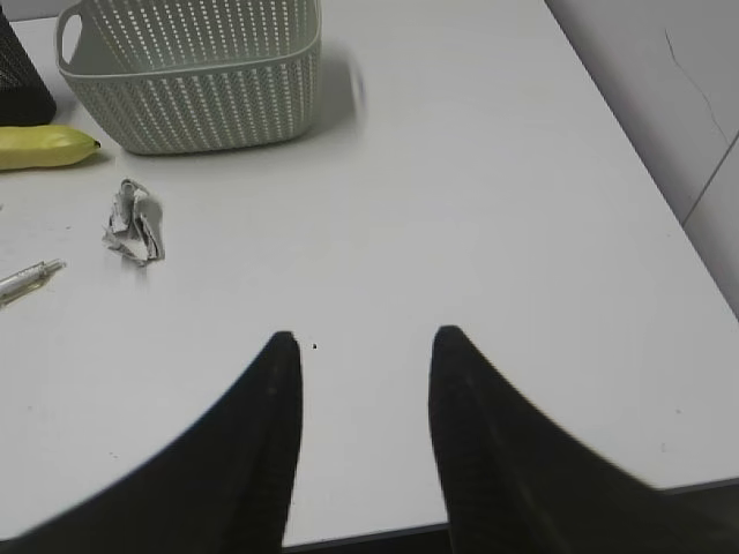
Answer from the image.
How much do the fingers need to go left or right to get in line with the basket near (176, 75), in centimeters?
left: 13.2 centimeters
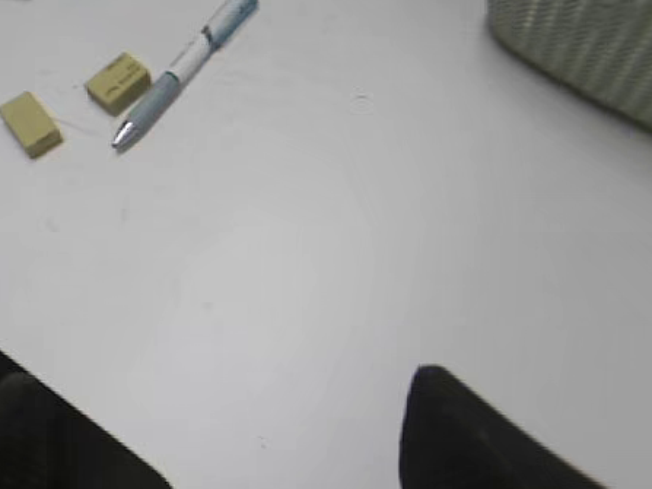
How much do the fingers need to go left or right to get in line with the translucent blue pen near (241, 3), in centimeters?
right: 1.4 centimeters
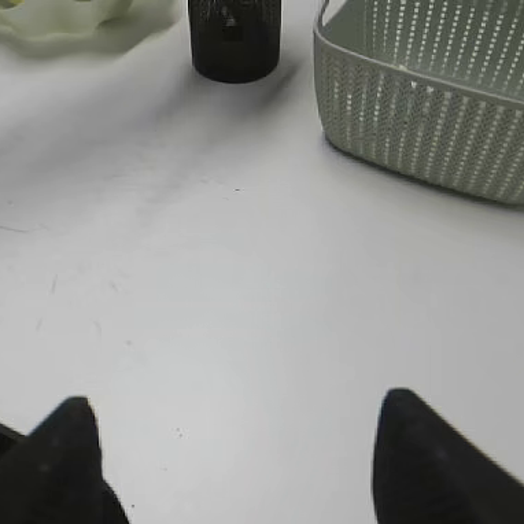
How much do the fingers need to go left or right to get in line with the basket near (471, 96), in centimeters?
right: 14.8 centimeters
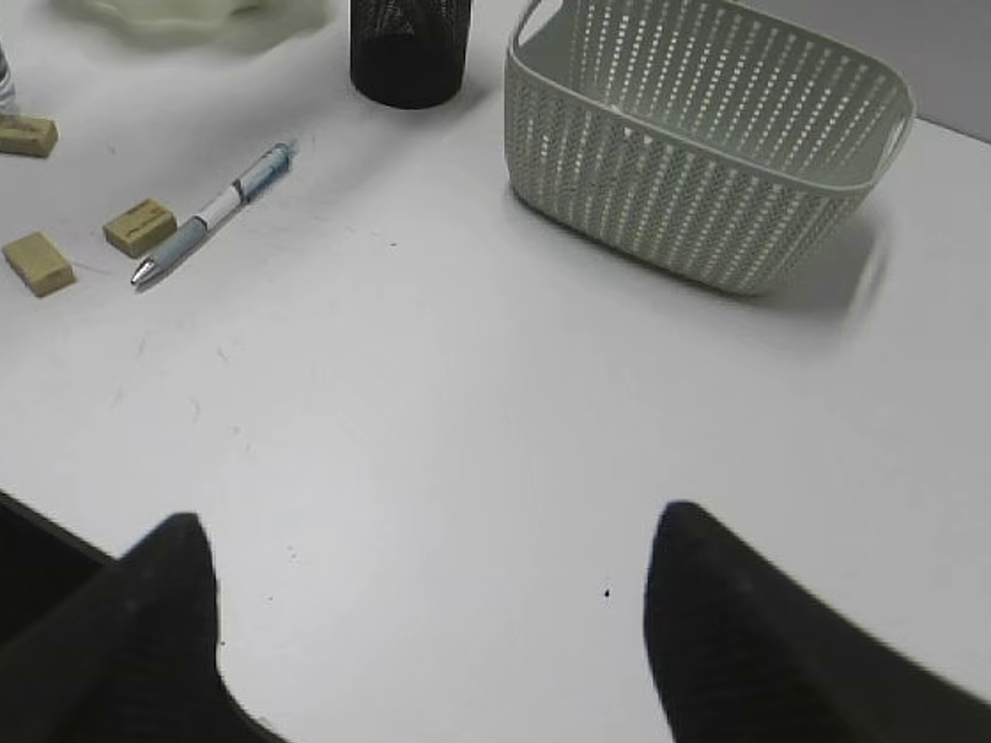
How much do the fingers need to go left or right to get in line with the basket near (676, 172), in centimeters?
right: 12.6 centimeters
